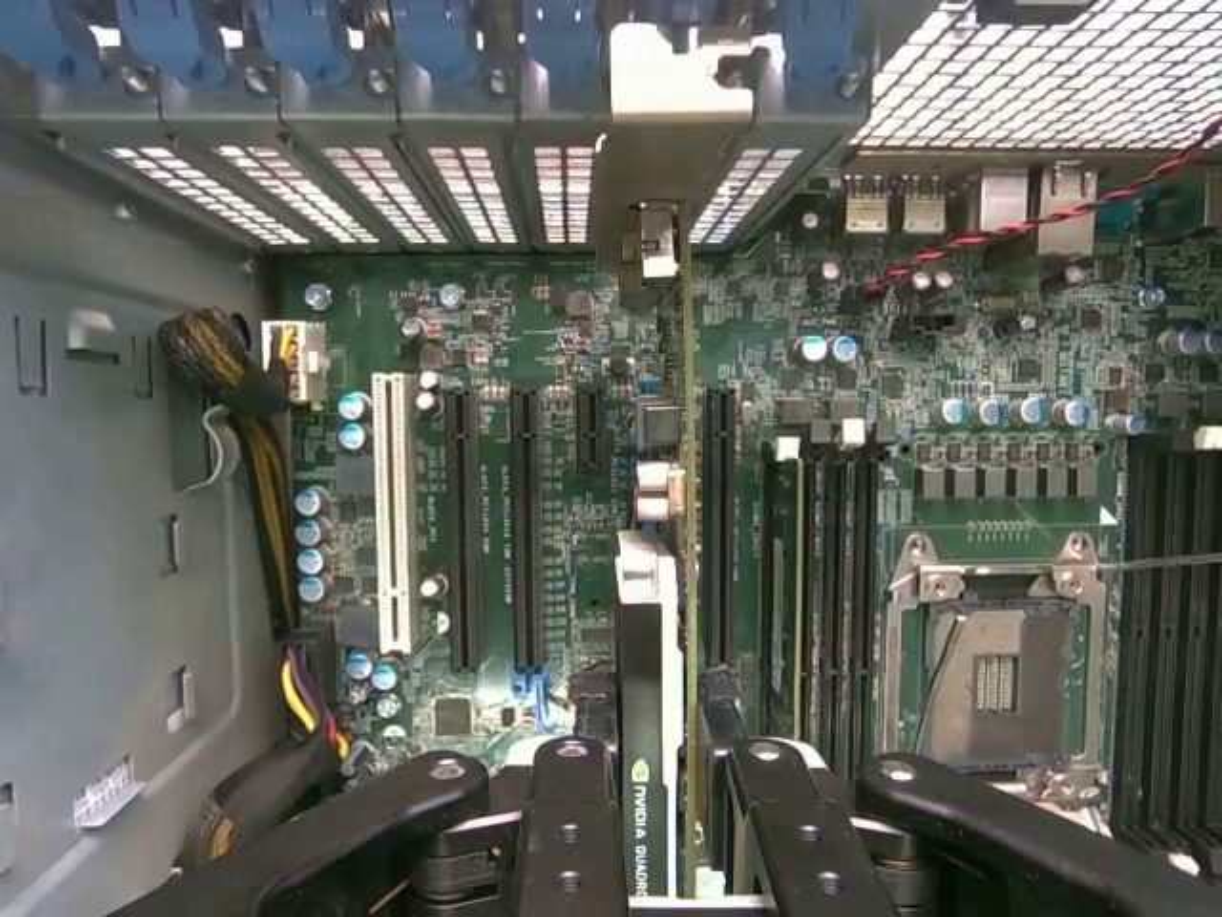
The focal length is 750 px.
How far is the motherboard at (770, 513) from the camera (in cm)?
24.5
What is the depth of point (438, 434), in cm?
23.8
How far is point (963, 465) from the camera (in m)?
0.246
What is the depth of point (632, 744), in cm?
13.4
